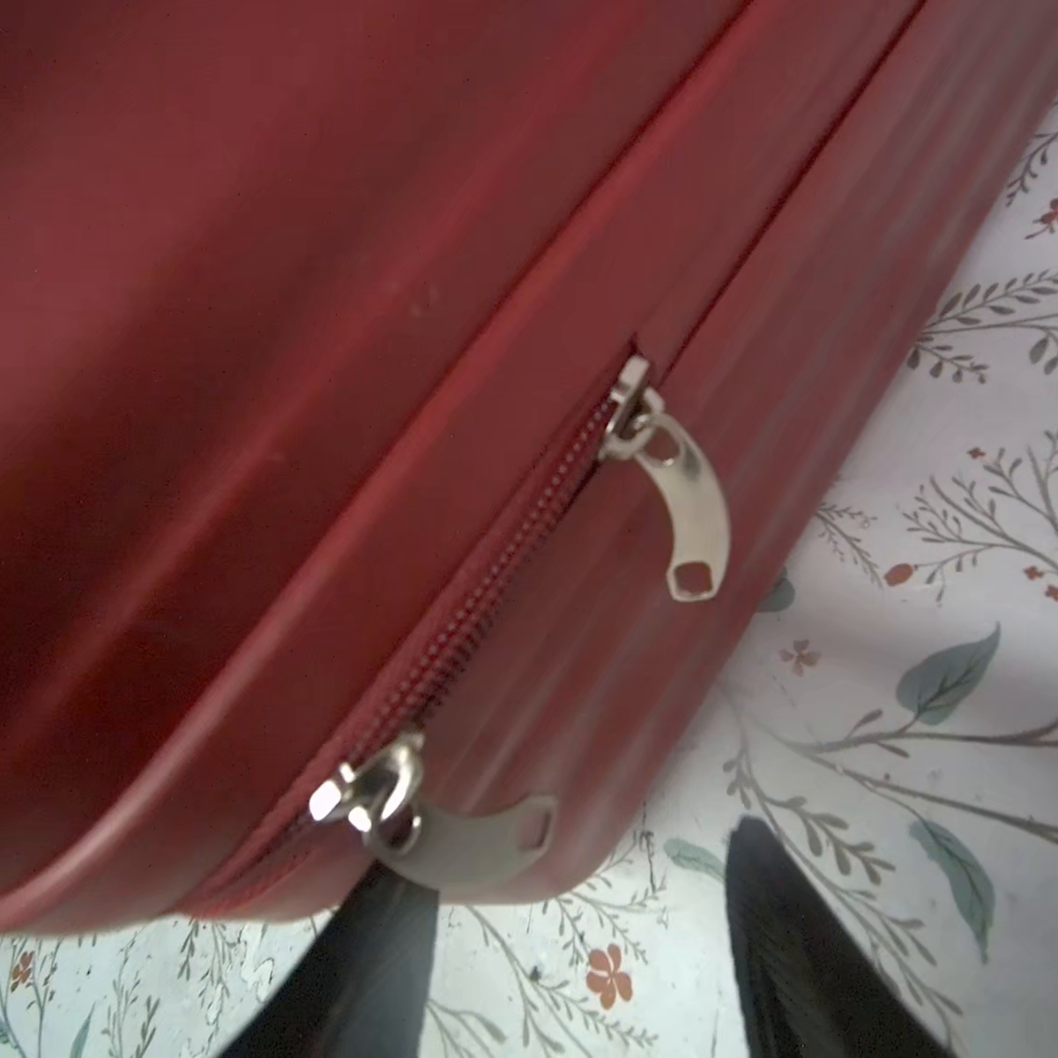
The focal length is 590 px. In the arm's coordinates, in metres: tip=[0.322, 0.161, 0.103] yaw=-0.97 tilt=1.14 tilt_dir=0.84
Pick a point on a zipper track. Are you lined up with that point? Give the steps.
Zipper track: pixel (475, 614)
Going straight down, the gripper lands at: (743, 906)
Offset right in the picture: about 0.003 m
Offset up in the picture: about 0.022 m
Picture right, in the arm's axes = (cos(yaw), sin(yaw)) = (cos(-0.97), sin(-0.97)) = (0.565, -0.825)
Picture up, in the arm's axes = (-sin(yaw), cos(yaw)) = (0.825, 0.565)
Move = offset right * picture right + offset up * picture up = 0.003 * (0.565, -0.825) + 0.022 * (0.825, 0.565) = (0.020, 0.010) m
New position = tip + move = (0.322, 0.161) + (0.020, 0.010) = (0.342, 0.171) m
Distance to move = sqrt(0.020^2 + 0.010^2) = 0.022 m
Lined up (within 0.02 m)? 0.022 >= 0.02, so no
